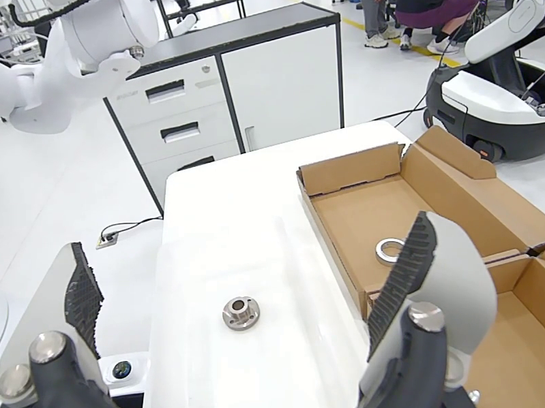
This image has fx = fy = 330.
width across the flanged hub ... 5.5cm
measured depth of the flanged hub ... 46.9cm
